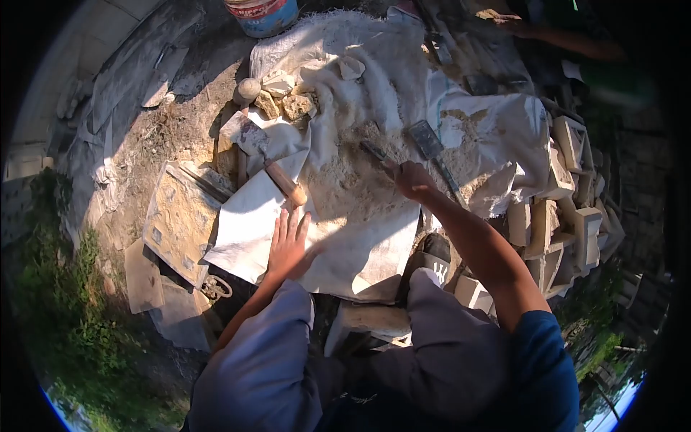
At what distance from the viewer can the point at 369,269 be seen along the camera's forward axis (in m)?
0.567

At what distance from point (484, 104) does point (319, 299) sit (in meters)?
0.725

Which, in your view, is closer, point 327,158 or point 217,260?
point 217,260

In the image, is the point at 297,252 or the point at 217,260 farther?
the point at 297,252

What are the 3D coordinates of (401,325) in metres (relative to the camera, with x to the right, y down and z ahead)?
(0.154, 0.257, 0.504)

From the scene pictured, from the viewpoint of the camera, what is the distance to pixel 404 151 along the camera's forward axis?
532 millimetres

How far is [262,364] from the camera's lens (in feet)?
0.654

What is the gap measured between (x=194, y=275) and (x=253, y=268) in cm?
15.9

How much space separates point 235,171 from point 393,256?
0.461m

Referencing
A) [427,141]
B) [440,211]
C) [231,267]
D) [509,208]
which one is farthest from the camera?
[509,208]

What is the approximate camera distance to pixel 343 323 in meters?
0.487

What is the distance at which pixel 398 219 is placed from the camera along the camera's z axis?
1.814ft

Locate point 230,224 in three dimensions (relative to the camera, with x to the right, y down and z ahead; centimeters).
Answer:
(-22.0, 0.2, 40.4)

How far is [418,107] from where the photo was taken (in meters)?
0.490

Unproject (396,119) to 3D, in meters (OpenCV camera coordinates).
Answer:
(0.141, -0.265, 0.507)

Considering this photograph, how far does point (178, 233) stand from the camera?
0.417m

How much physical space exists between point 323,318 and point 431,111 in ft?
2.093

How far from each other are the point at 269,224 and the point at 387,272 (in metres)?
0.325

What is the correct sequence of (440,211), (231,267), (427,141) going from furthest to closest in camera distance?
(427,141) → (231,267) → (440,211)

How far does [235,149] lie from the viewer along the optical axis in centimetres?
49.4

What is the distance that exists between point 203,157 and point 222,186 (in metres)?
0.112

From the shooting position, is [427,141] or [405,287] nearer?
[427,141]

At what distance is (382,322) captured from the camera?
50.9 cm
